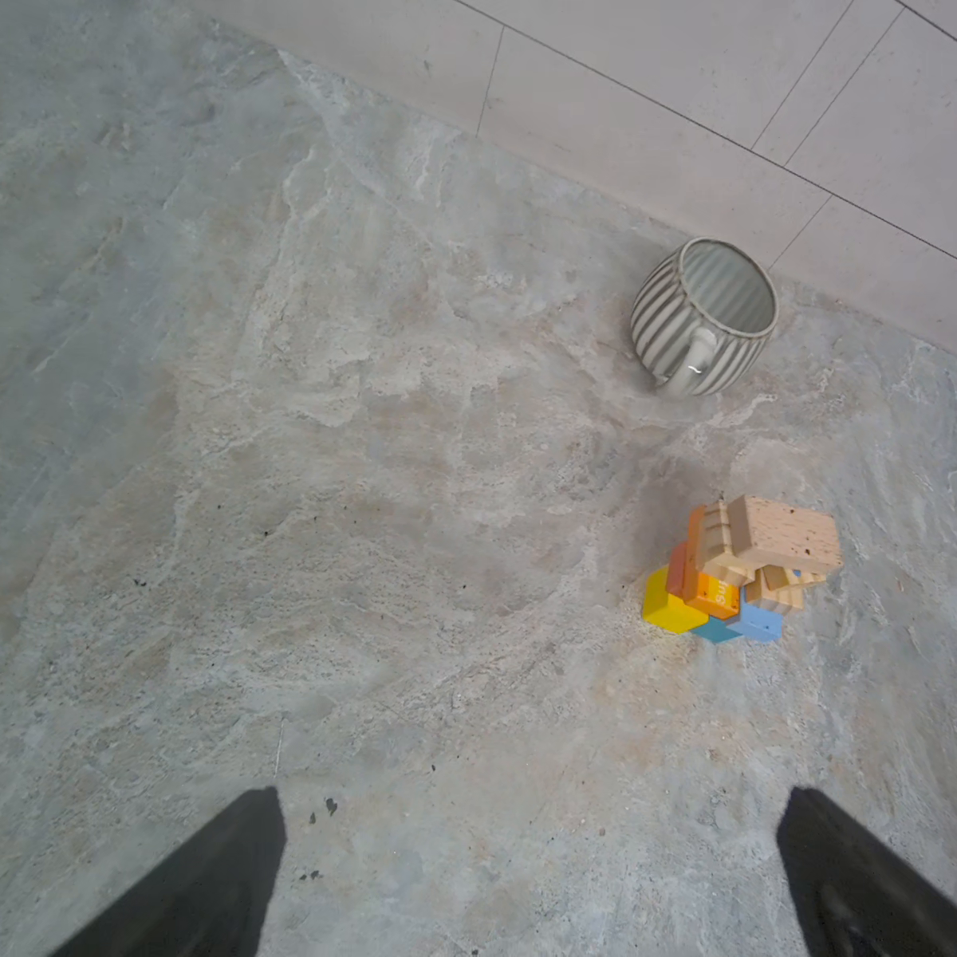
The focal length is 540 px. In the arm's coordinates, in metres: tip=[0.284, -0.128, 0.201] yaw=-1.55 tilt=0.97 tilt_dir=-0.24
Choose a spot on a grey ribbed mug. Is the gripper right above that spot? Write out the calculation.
Grey ribbed mug: at (730, 301)
Spot straight below the gripper: (381, 807)
Gap right in the picture ≈ 0.223 m
Gap up in the picture ≈ 0.326 m
Picture right, in the arm's axes = (cos(yaw), sin(yaw)) = (cos(-1.55), sin(-1.55)) = (0.021, -1.000)
Picture up, in the arm's axes = (-sin(yaw), cos(yaw)) = (1.000, 0.021)
Move = gap right × picture right + gap up × picture up = 0.223 × (0.021, -1.000) + 0.326 × (1.000, 0.021) = (0.331, -0.216) m
Goal = tip + move = (0.284, -0.128) + (0.331, -0.216) = (0.615, -0.344) m
Length of the move = √(0.331² + (-0.216)²) = 0.395 m
Lined up (within 0.02 m)? 0.395 ≥ 0.02, so no
